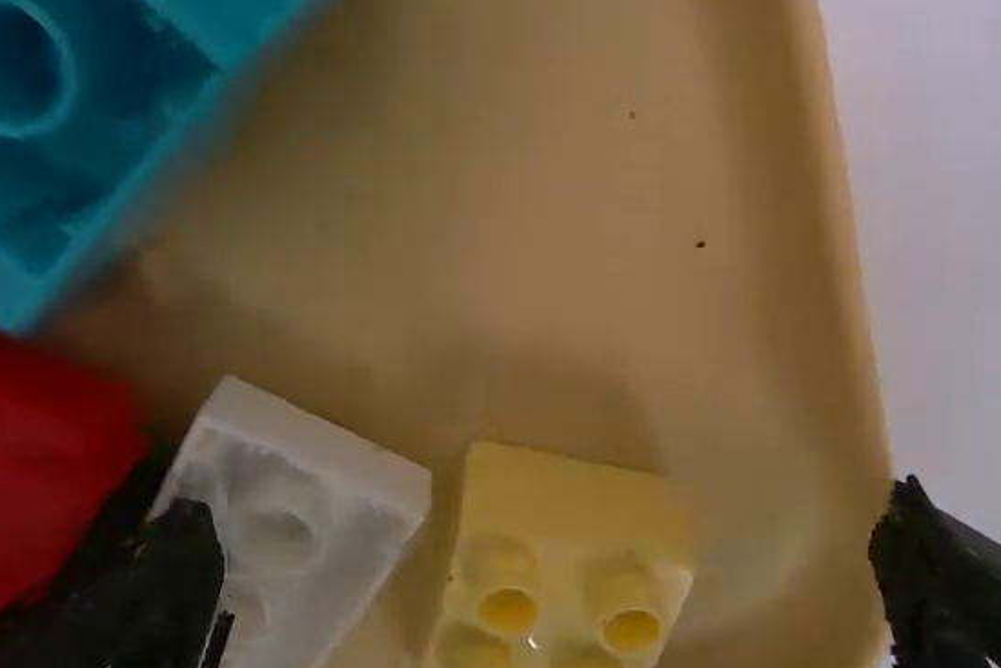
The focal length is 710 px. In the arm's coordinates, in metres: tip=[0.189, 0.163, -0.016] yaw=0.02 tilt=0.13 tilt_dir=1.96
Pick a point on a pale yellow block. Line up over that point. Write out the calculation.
Pale yellow block: pixel (566, 577)
Where the gripper would land: (537, 541)
Gap right in the image ≈ 0.004 m
Gap up in the image ≈ -0.005 m
Image right, in the arm's axes = (cos(yaw), sin(yaw)) = (cos(0.02), sin(0.02)) = (1.000, 0.020)
Image up, in the arm's axes = (-sin(yaw), cos(yaw)) = (-0.020, 1.000)
Move = gap right * image right + gap up * image up = 0.004 * (1.000, 0.020) + (-0.005) * (-0.020, 1.000) = (0.004, -0.005) m
New position = tip + move = (0.189, 0.163) + (0.004, -0.005) = (0.193, 0.158) m
Distance to move = sqrt(0.004^2 + (-0.005)^2) = 0.006 m
Already lined up (within 0.02 m)? 0.006 < 0.02, so yes
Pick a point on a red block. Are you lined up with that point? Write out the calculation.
Red block: pixel (20, 466)
Where the gripper would land: (537, 541)
Gap right in the image ≈ -0.063 m
Gap up in the image ≈ 0.015 m
Image right, in the arm's axes = (cos(yaw), sin(yaw)) = (cos(0.02), sin(0.02)) = (1.000, 0.020)
Image up, in the arm's axes = (-sin(yaw), cos(yaw)) = (-0.020, 1.000)
Move = gap right * image right + gap up * image up = -0.063 * (1.000, 0.020) + 0.015 * (-0.020, 1.000) = (-0.063, 0.014) m
New position = tip + move = (0.189, 0.163) + (-0.063, 0.014) = (0.126, 0.177) m
Distance to move = sqrt((-0.063)^2 + 0.014^2) = 0.065 m
Lined up (within 0.02 m)? 0.065 >= 0.02, so no
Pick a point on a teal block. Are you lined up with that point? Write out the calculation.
Teal block: pixel (119, 20)
Where the gripper would land: (537, 541)
Gap right in the image ≈ -0.040 m
Gap up in the image ≈ 0.066 m
Image right, in the arm's axes = (cos(yaw), sin(yaw)) = (cos(0.02), sin(0.02)) = (1.000, 0.020)
Image up, in the arm's axes = (-sin(yaw), cos(yaw)) = (-0.020, 1.000)
Move = gap right * image right + gap up * image up = -0.040 * (1.000, 0.020) + 0.066 * (-0.020, 1.000) = (-0.041, 0.065) m
New position = tip + move = (0.189, 0.163) + (-0.041, 0.065) = (0.148, 0.228) m
Distance to move = sqrt((-0.041)^2 + 0.065^2) = 0.077 m
Lined up (within 0.02 m)? 0.077 >= 0.02, so no
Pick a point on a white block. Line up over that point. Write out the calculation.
White block: pixel (283, 539)
Where the gripper would land: (537, 541)
Gap right in the image ≈ -0.034 m
Gap up in the image ≈ 0.000 m
Image right, in the arm's axes = (cos(yaw), sin(yaw)) = (cos(0.02), sin(0.02)) = (1.000, 0.020)
Image up, in the arm's axes = (-sin(yaw), cos(yaw)) = (-0.020, 1.000)
Move = gap right * image right + gap up * image up = -0.034 * (1.000, 0.020) + 0.000 * (-0.020, 1.000) = (-0.034, -0.001) m
New position = tip + move = (0.189, 0.163) + (-0.034, -0.001) = (0.155, 0.162) m
Distance to move = sqrt((-0.034)^2 + (-0.001)^2) = 0.034 m
Already lined up (within 0.02 m)? 0.034 >= 0.02, so no
